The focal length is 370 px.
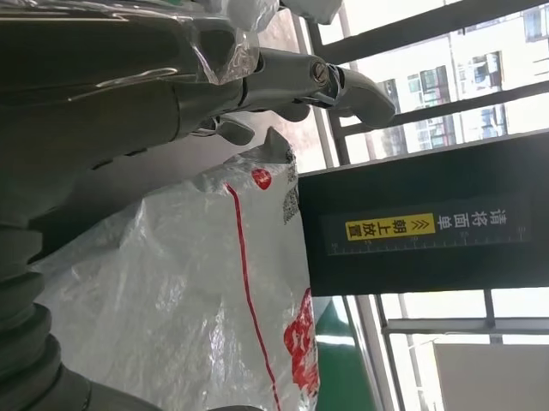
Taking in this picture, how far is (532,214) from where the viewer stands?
0.31 metres

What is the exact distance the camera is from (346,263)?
385mm

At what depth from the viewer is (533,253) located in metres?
0.31

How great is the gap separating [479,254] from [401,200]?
0.09m

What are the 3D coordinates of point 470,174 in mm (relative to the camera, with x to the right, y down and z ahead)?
(179, -29, 325)

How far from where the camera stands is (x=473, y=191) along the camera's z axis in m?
0.33

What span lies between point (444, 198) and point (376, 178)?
68 millimetres

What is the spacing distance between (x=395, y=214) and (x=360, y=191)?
4.2 centimetres

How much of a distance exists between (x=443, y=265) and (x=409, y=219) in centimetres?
5.5

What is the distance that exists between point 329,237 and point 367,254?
0.04 metres

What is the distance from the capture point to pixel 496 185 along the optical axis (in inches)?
12.48

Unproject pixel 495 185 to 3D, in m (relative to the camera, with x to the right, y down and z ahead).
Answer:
(0.198, -0.018, 0.317)

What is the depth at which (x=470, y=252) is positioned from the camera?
0.33 metres

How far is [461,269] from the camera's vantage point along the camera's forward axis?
339 mm

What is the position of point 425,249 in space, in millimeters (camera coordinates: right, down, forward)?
(147, 43, 351)

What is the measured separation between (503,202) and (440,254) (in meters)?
0.07

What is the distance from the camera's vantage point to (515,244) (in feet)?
1.04

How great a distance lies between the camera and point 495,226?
322 millimetres
